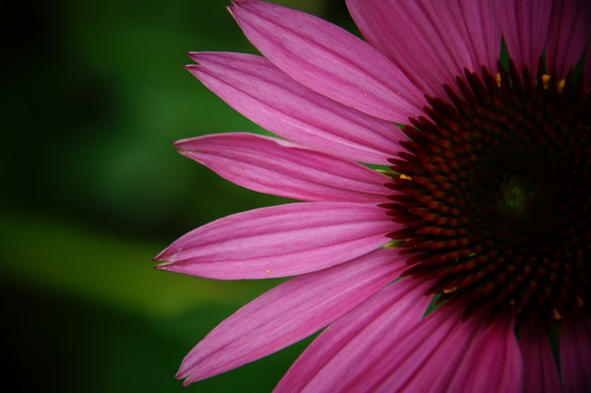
What does the elongated pink petal at pixel (278, 241) measure lengthwise (cm)?
About 3.1 cm.

the elongated pink petal at pixel (278, 241) how wide
I need it in cm.
About 0.9 cm.

